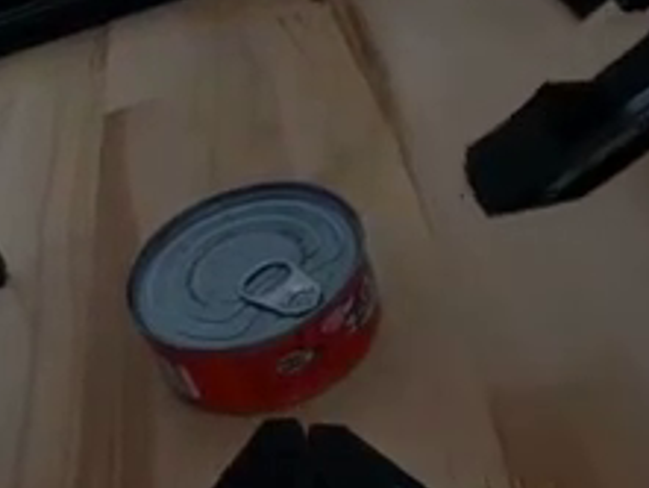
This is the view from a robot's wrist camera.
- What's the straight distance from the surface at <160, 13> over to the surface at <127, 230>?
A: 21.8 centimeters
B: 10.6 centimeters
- A: 21.8 centimeters
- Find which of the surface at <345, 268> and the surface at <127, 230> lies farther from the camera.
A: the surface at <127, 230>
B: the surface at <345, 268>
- A: the surface at <127, 230>
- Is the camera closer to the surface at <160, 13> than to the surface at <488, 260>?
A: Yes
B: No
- B: No
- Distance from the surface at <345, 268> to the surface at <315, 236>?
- 2.1 centimeters
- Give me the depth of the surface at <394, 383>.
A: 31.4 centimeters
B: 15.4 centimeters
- A: 31.4 centimeters
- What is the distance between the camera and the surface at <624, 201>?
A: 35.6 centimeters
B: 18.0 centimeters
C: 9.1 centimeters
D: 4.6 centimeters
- A: 35.6 centimeters
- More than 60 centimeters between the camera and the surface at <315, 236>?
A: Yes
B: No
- B: No
